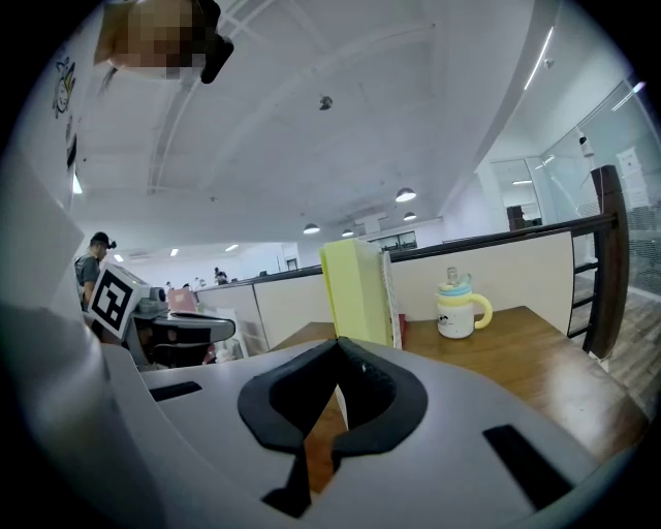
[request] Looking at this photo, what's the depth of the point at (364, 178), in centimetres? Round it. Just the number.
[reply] 412
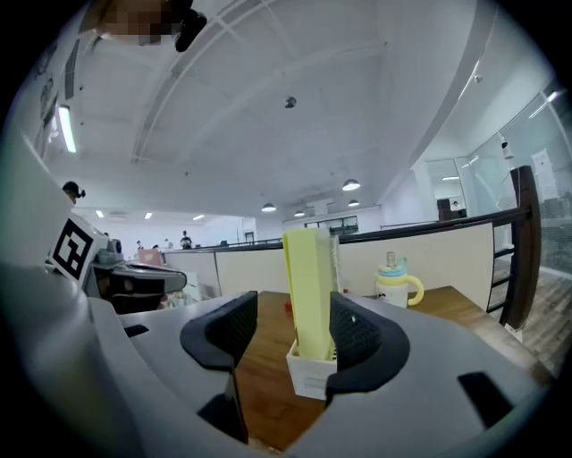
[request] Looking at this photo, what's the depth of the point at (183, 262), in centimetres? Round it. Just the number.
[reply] 136
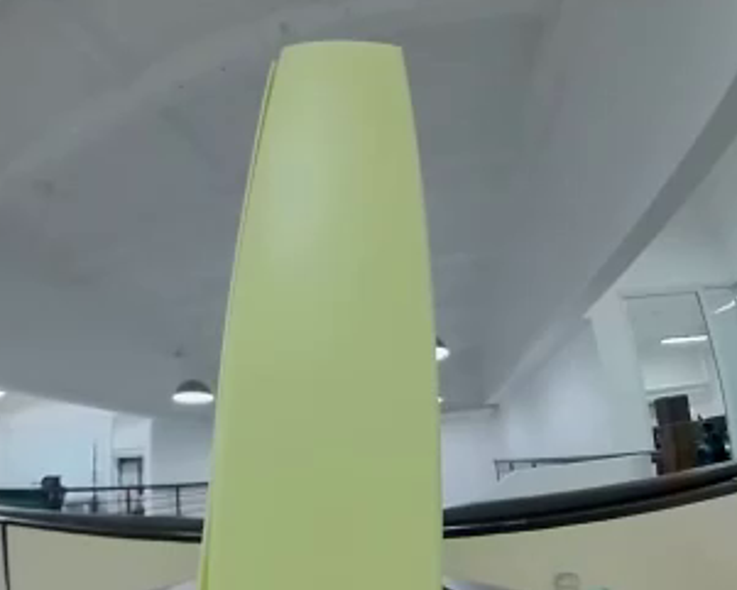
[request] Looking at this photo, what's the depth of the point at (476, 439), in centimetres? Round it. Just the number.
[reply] 529
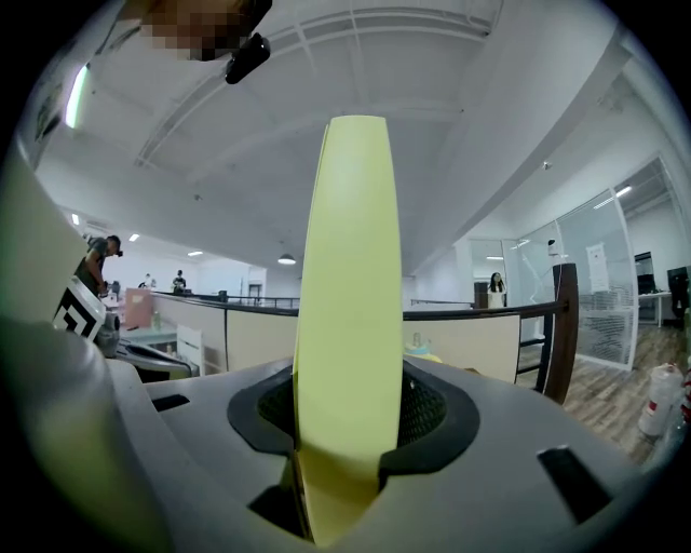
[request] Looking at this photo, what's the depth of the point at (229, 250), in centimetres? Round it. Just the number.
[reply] 437
